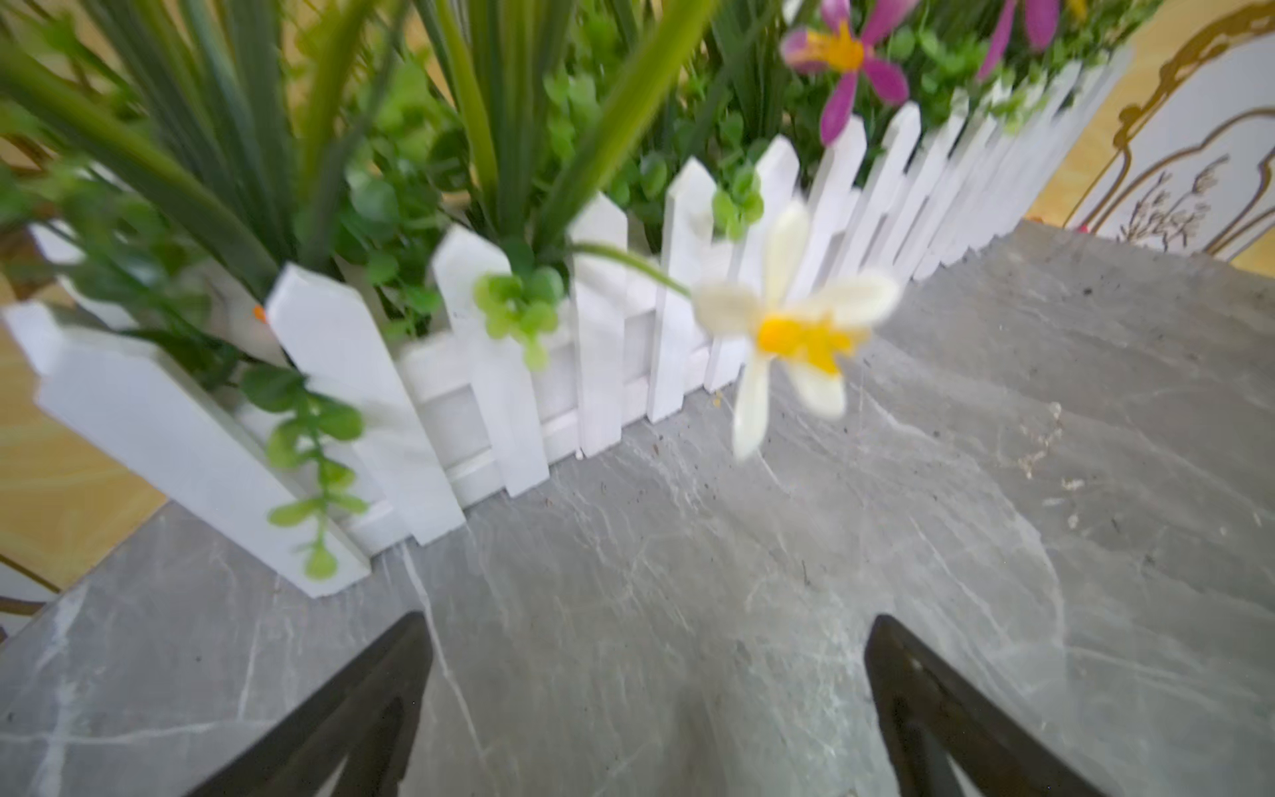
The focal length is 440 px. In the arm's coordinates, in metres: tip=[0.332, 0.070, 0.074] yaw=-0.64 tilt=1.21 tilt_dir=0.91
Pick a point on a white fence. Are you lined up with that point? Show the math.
White fence: pixel (484, 387)
Where the gripper would land if it went straight down: (629, 703)
Gap right in the picture ≈ -0.050 m
Gap up in the picture ≈ 0.071 m
Picture right, in the arm's axes = (cos(yaw), sin(yaw)) = (cos(-0.64), sin(-0.64)) = (0.802, -0.597)
Picture up, in the arm's axes = (-sin(yaw), cos(yaw)) = (0.597, 0.802)
Move = gap right * picture right + gap up * picture up = -0.050 * (0.802, -0.597) + 0.071 * (0.597, 0.802) = (0.002, 0.087) m
New position = tip + move = (0.332, 0.070) + (0.002, 0.087) = (0.334, 0.157) m
Length of the move = sqrt(0.002^2 + 0.087^2) = 0.087 m
Lined up (within 0.02 m)? 0.087 >= 0.02, so no
